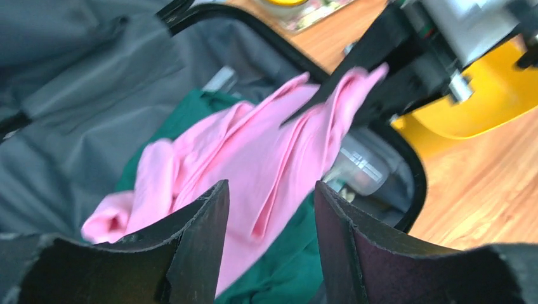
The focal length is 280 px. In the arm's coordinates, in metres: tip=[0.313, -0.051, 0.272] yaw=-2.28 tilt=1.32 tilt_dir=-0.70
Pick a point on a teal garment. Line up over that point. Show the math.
Teal garment: pixel (281, 281)
Going straight down, the gripper lands at: (273, 211)
Offset right in the image ≈ 0.006 m
Offset up in the image ≈ -0.047 m
Image right, in the arm's axes = (cos(yaw), sin(yaw)) = (cos(-2.28), sin(-2.28)) = (-0.651, -0.759)
Image up, in the arm's axes = (-sin(yaw), cos(yaw)) = (0.759, -0.651)
Move = offset right * image right + offset up * image up = 0.006 * (-0.651, -0.759) + (-0.047) * (0.759, -0.651) = (-0.040, 0.026) m
Target = tip + move = (0.313, -0.051) + (-0.040, 0.026) = (0.273, -0.025) m
Length of the move = sqrt((-0.040)^2 + 0.026^2) = 0.048 m
Already lined up (within 0.02 m)? 0.048 >= 0.02, so no
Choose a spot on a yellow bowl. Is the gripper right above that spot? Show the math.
Yellow bowl: pixel (443, 123)
Going straight down, the gripper lands at: (273, 211)
Offset right in the image ≈ 0.290 m
Offset up in the image ≈ 0.201 m
Image right, in the arm's axes = (cos(yaw), sin(yaw)) = (cos(-2.28), sin(-2.28)) = (-0.651, -0.759)
Image up, in the arm's axes = (-sin(yaw), cos(yaw)) = (0.759, -0.651)
Move = offset right * image right + offset up * image up = 0.290 * (-0.651, -0.759) + 0.201 * (0.759, -0.651) = (-0.036, -0.351) m
Target = tip + move = (0.313, -0.051) + (-0.036, -0.351) = (0.277, -0.402) m
Length of the move = sqrt((-0.036)^2 + (-0.351)^2) = 0.353 m
Lined up (within 0.02 m)? 0.353 >= 0.02, so no
